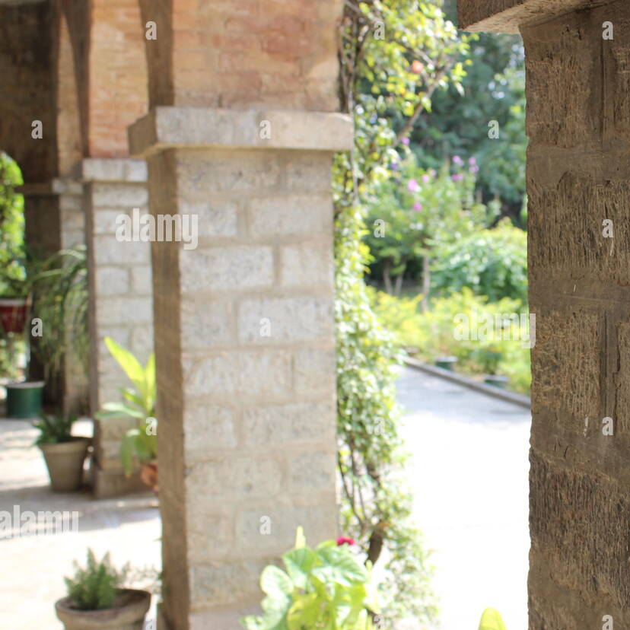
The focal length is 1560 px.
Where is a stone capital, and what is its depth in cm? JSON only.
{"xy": [238, 130], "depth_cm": 467.3}
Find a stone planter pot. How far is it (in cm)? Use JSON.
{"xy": [106, 626], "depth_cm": 494.3}
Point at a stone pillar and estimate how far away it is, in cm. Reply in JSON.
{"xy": [241, 356], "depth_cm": 477.9}
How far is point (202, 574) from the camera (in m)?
4.80
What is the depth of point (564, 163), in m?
2.74
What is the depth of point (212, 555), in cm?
481.1
